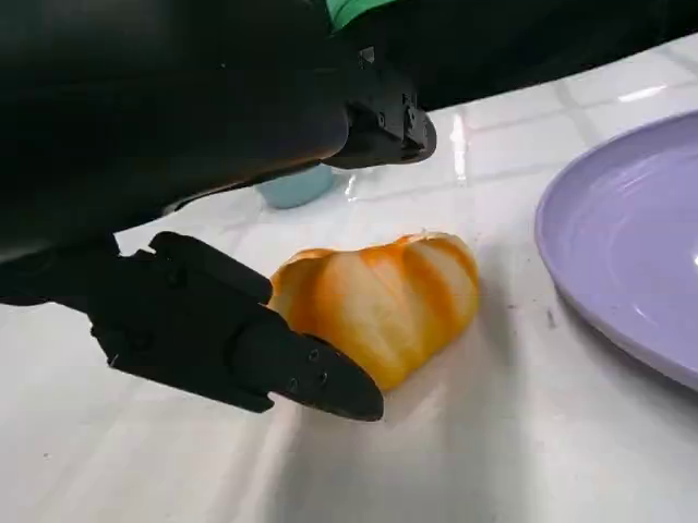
Prompt: depth from camera for the spot at pixel (495, 137)
a. 0.359 meters
b. 0.182 meters
Response: a

Prompt: Estimate how far from the lens the roll near (382, 306) is.
a. 0.105 meters
b. 0.421 meters
c. 0.265 meters
d. 0.167 meters
Response: d

Prompt: camera to the spot at pixel (503, 429) distance pls
a. 0.059 meters
b. 0.094 meters
c. 0.150 meters
d. 0.037 meters
Response: c

Prompt: Give the depth of the spot at pixel (120, 420) relative to the camera.
a. 0.219 meters
b. 0.368 meters
Response: a

Prompt: Assess if the spot at pixel (446, 348) is at a larger distance from the camera than the spot at pixel (413, 485).
a. No
b. Yes
Response: b

